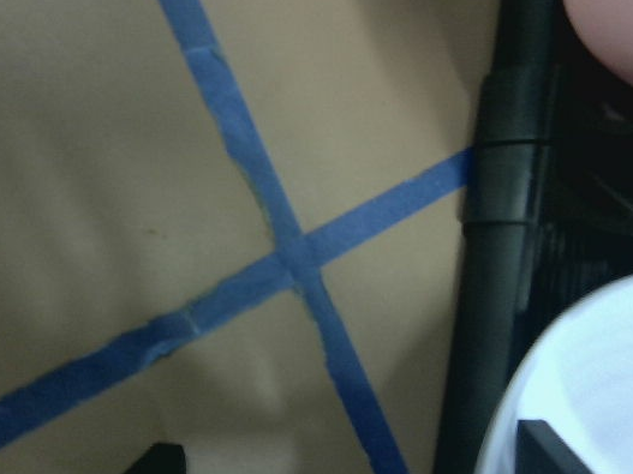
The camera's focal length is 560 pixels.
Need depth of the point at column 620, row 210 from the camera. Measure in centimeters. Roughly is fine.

16 centimeters.

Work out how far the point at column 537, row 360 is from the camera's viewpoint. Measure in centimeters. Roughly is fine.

14 centimeters.

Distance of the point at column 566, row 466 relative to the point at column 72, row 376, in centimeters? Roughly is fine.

11 centimeters.

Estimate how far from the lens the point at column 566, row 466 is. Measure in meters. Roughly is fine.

0.12 meters.

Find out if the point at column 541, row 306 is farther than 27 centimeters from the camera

No.

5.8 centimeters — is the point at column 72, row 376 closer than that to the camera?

No.

